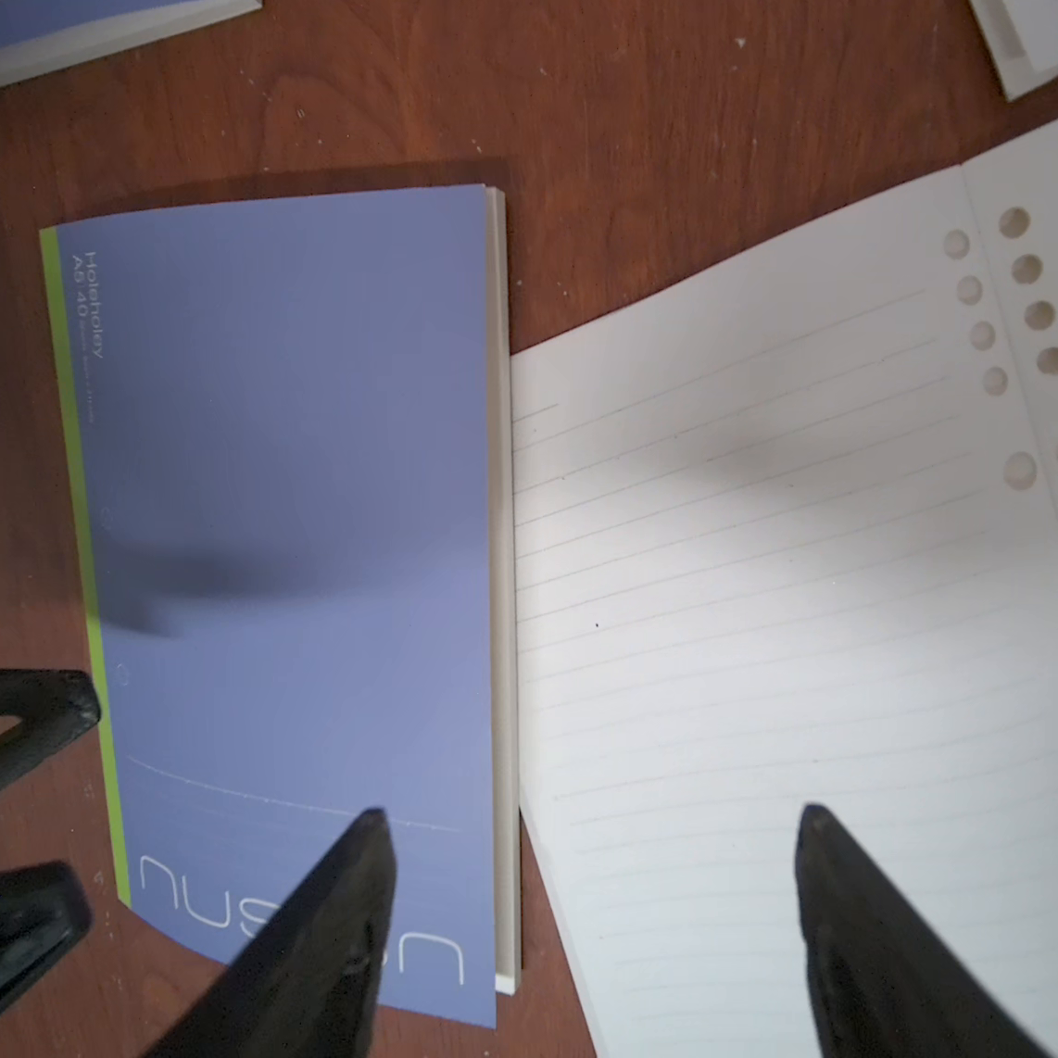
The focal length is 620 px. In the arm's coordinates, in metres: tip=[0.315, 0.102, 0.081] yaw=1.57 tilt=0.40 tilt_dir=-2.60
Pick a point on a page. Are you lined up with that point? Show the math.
Page: at (799, 604)
Where the gripper would land: (668, 669)
Offset right in the image ≈ 0.032 m
Offset up in the image ≈ 0.018 m
Image right, in the arm's axes = (cos(yaw), sin(yaw)) = (cos(1.57), sin(1.57)) = (0.001, 1.000)
Image up, in the arm's axes = (-sin(yaw), cos(yaw)) = (-1.000, 0.001)
Move = offset right × image right + offset up × image up = 0.032 × (0.001, 1.000) + 0.018 × (-1.000, 0.001) = (-0.018, 0.032) m
Target = tip + move = (0.315, 0.102) + (-0.018, 0.032) = (0.297, 0.134) m
Distance to move = √((-0.018)² + 0.032²) = 0.037 m
Lined up (within 0.02 m)? 0.037 ≥ 0.02, so no
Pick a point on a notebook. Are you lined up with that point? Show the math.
Notebook: at (280, 342)
Where the gripper would land: (668, 669)
Offset right in the image ≈ -0.110 m
Offset up in the image ≈ 0.080 m
Image right, in the arm's axes = (cos(yaw), sin(yaw)) = (cos(1.57), sin(1.57)) = (0.001, 1.000)
Image up, in the arm's axes = (-sin(yaw), cos(yaw)) = (-1.000, 0.001)
Move = offset right × image right + offset up × image up = -0.110 × (0.001, 1.000) + 0.080 × (-1.000, 0.001) = (-0.080, -0.110) m
Target = tip + move = (0.315, 0.102) + (-0.080, -0.110) = (0.235, -0.008) m
Distance to move = √((-0.080)² + (-0.110)²) = 0.136 m
Lined up (within 0.02 m)? 0.136 ≥ 0.02, so no
